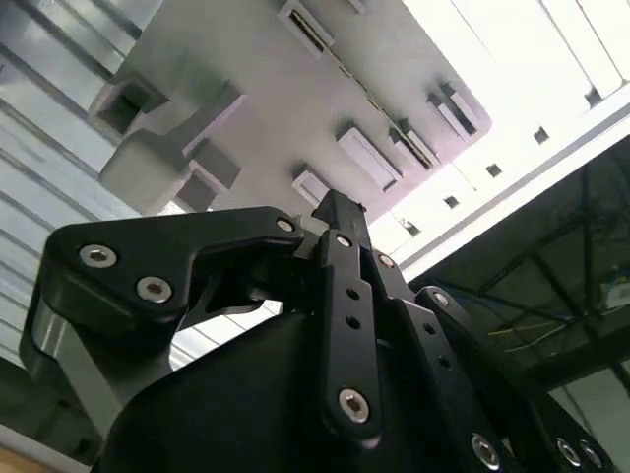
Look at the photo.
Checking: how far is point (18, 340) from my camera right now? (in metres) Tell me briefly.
Looks like 0.440 metres.

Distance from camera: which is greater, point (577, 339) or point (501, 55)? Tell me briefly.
point (577, 339)

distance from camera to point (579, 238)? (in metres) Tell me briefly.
It's roughly 1.242 metres from the lens.

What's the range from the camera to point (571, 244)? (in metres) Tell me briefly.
Point (571, 244) sits about 1.255 metres away.

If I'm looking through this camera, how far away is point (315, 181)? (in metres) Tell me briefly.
It's roughly 0.300 metres from the lens.

